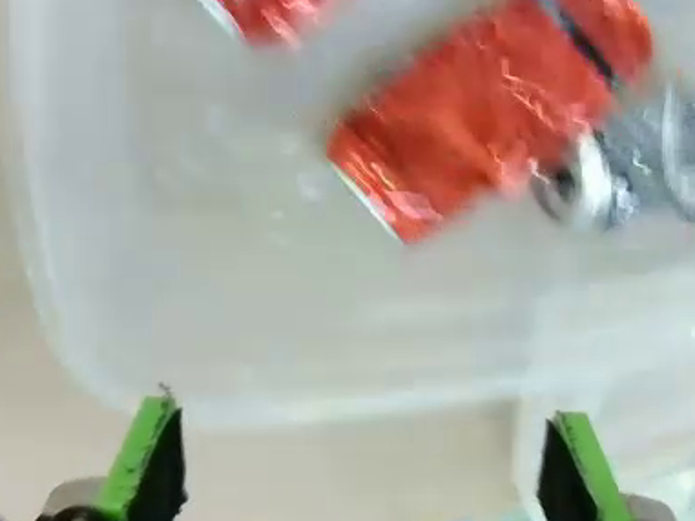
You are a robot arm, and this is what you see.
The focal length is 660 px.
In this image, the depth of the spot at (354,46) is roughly 33.5 cm.
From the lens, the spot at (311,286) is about 38.2 cm away.
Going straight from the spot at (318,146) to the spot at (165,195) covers 8.6 cm.
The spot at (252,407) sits 40.2 cm from the camera.
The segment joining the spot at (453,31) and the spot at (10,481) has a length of 38.5 cm.
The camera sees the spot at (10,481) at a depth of 37.3 cm.
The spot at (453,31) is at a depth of 34.0 cm.
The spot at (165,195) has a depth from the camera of 33.7 cm.
